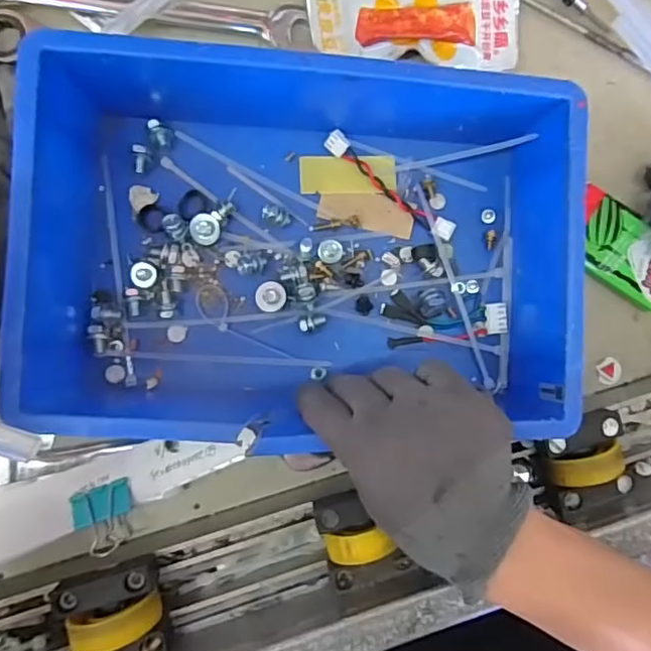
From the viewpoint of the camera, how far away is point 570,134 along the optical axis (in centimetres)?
30.2

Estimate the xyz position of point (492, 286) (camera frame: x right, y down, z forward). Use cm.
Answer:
(11.7, -2.8, 38.0)

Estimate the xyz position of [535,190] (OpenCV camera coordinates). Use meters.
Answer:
(0.139, -0.089, 0.354)

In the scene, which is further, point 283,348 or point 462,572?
point 283,348

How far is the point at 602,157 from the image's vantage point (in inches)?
15.58

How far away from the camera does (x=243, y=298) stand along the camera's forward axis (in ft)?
1.221

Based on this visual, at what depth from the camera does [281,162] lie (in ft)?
1.229

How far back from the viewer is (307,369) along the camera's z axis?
1.232 ft

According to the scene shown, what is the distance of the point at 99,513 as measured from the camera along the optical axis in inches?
13.94

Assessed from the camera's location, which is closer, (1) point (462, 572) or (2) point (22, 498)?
(1) point (462, 572)

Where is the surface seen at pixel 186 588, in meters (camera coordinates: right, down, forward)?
(-0.080, 0.155, 0.353)

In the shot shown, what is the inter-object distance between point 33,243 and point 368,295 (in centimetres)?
19.3

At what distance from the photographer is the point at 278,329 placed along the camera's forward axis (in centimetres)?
37.1

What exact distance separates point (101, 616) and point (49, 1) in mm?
364

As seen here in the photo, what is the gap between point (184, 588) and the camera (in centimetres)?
35.3

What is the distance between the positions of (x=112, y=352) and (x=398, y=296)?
0.606 ft

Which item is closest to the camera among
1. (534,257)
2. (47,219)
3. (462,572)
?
(462,572)

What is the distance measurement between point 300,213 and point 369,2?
0.150 m

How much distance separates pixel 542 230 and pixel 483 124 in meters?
0.079

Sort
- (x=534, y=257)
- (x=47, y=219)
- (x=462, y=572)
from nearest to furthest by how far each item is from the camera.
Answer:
(x=462, y=572)
(x=47, y=219)
(x=534, y=257)

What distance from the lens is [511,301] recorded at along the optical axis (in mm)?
379

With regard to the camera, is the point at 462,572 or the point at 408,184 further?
the point at 408,184

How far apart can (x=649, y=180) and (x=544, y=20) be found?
0.137m
